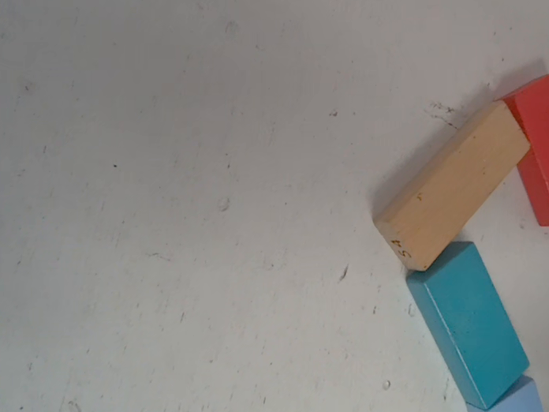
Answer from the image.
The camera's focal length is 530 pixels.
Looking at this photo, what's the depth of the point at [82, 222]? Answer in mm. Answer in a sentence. The point at [82, 222] sits 179 millimetres from the camera.
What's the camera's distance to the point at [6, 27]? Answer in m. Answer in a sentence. The estimated depth of the point at [6, 27] from the camera is 0.172 metres.
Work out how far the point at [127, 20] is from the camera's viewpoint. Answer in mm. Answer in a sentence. The estimated depth of the point at [127, 20] from the camera is 184 millimetres.
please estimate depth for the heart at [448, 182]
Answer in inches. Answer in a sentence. Along the camera's viewing axis, the heart at [448, 182] is 8.5 inches out.
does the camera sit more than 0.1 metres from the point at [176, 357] Yes
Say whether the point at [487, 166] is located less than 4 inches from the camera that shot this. No
